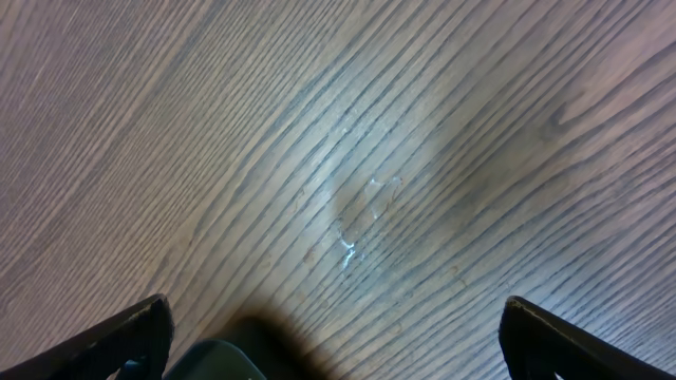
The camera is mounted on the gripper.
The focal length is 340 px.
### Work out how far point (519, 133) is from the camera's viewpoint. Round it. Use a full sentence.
Point (519, 133) sits 19 centimetres from the camera.

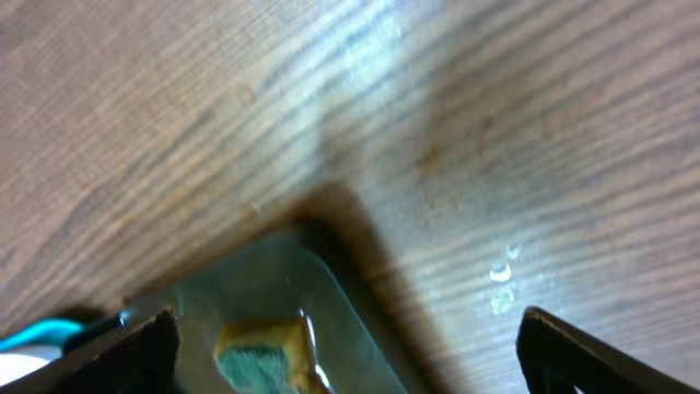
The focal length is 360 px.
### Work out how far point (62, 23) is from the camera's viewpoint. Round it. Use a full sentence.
Point (62, 23) sits 18 centimetres from the camera.

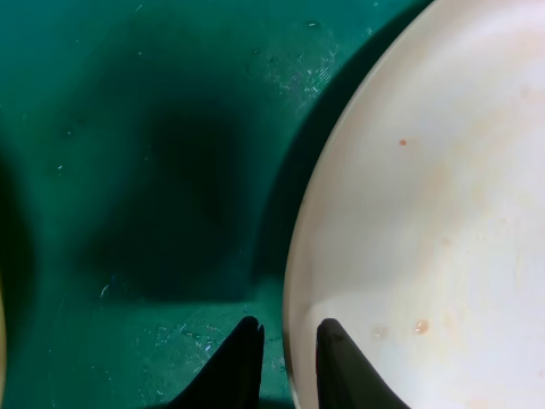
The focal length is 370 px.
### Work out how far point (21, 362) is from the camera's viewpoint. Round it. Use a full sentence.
Point (21, 362) sits 11 centimetres from the camera.

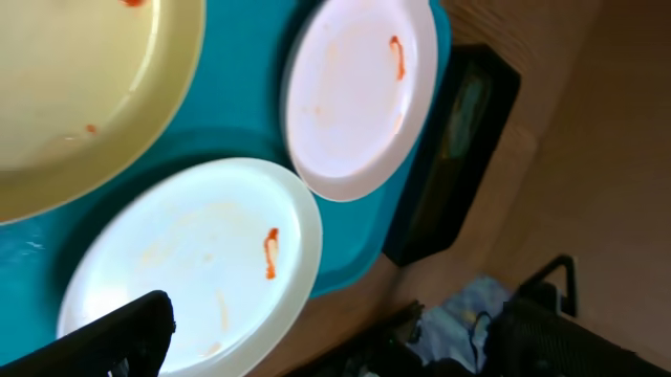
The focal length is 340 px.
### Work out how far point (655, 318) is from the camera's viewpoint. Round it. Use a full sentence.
Point (655, 318) sits 75 centimetres from the camera.

